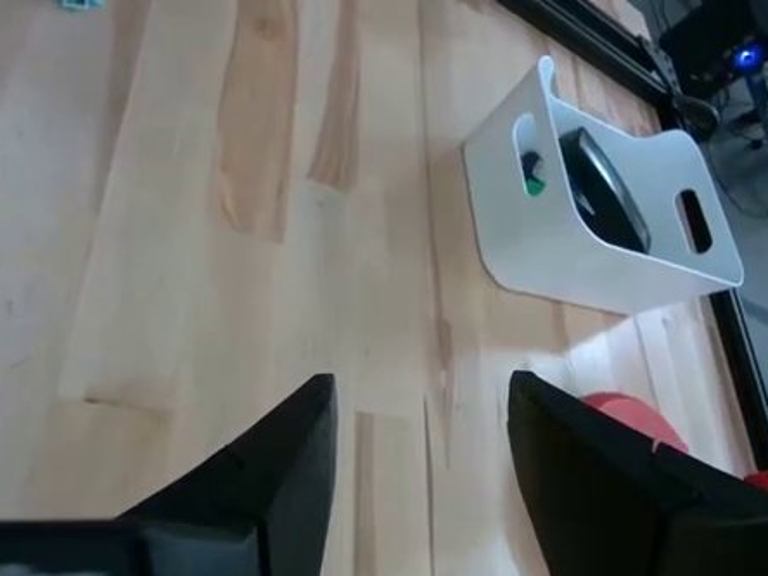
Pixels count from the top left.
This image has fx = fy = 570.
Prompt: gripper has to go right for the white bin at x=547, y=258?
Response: yes

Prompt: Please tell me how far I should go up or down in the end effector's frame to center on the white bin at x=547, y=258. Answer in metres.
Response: down by 0.037

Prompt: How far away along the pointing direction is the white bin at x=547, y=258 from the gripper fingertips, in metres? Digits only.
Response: 0.238

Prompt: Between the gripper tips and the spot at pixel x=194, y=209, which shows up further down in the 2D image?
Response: the gripper tips

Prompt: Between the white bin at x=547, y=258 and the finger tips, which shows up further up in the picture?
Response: the white bin at x=547, y=258

